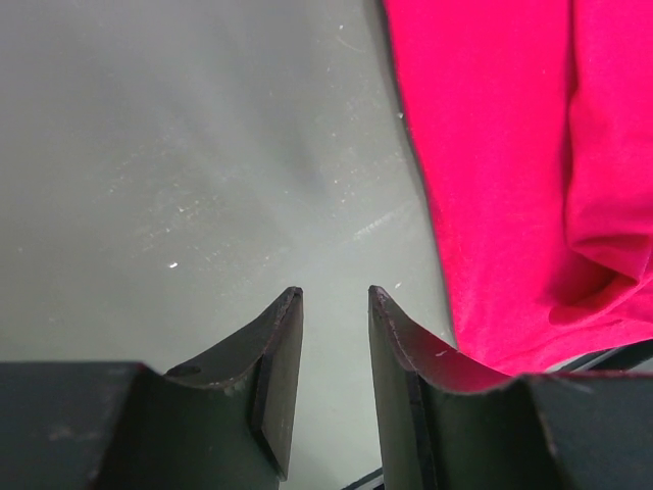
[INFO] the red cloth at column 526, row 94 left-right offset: Right 8.7 centimetres
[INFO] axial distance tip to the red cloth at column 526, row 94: 8.7 centimetres
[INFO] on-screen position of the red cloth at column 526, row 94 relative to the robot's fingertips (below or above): Above
